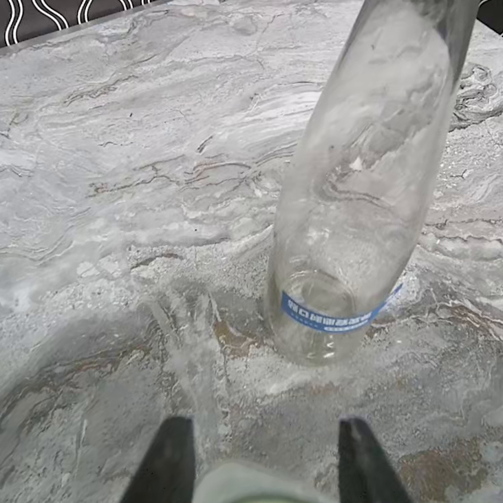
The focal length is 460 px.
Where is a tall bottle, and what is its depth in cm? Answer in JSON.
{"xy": [354, 199], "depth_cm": 19.9}
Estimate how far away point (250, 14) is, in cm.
56.8
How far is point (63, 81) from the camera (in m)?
0.469
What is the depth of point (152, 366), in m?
0.314
